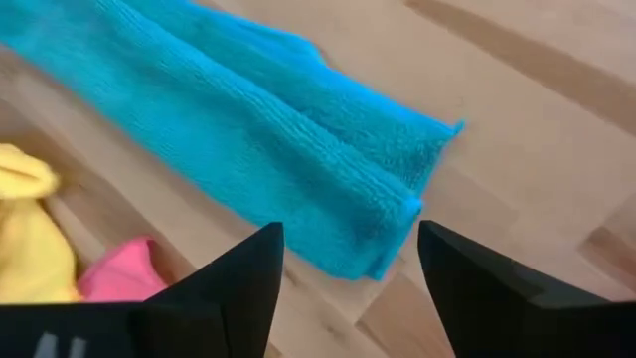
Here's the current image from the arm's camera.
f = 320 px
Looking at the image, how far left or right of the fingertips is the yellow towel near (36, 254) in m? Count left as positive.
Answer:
0.222
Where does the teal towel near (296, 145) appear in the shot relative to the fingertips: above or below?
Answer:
above
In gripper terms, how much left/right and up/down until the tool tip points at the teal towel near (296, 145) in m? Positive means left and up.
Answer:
(0.023, 0.017)
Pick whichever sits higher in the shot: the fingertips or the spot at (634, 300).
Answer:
the fingertips
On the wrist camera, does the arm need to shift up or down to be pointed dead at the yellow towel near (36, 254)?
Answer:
down
